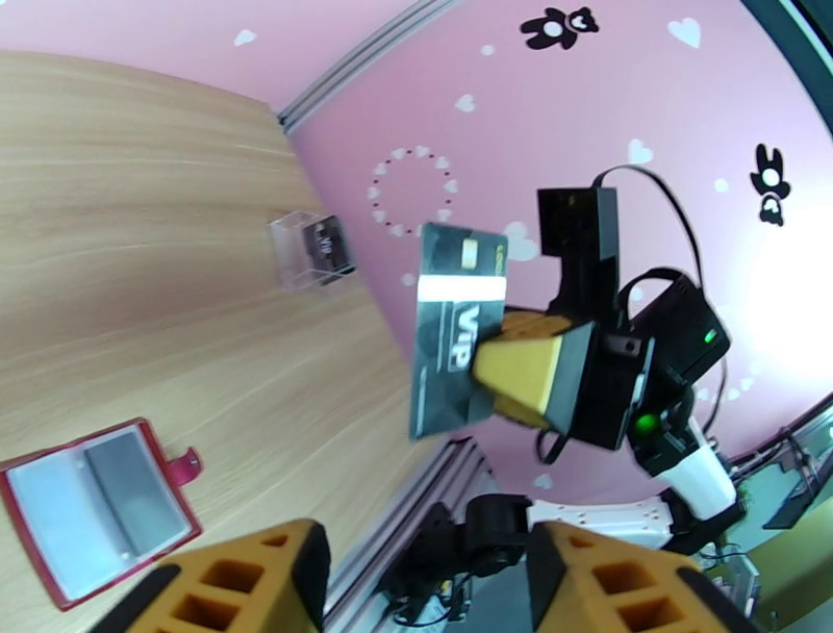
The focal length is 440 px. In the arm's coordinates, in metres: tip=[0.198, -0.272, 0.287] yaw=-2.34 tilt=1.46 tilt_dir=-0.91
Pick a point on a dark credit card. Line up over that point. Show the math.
Dark credit card: pixel (461, 286)
Spot straight below the gripper: (110, 589)
Offset right in the image ≈ 0.012 m
Offset up in the image ≈ 0.109 m
Image right, in the arm's axes = (cos(yaw), sin(yaw)) = (cos(-2.34), sin(-2.34)) = (-0.696, -0.718)
Image up, in the arm's axes = (-sin(yaw), cos(yaw)) = (0.718, -0.696)
Move = offset right * image right + offset up * image up = 0.012 * (-0.696, -0.718) + 0.109 * (0.718, -0.696) = (0.070, -0.084) m
Target = tip + move = (0.198, -0.272) + (0.070, -0.084) = (0.268, -0.356) m
Distance to move = sqrt(0.070^2 + (-0.084)^2) = 0.109 m
Lined up already (within 0.02 m)? 0.109 >= 0.02, so no
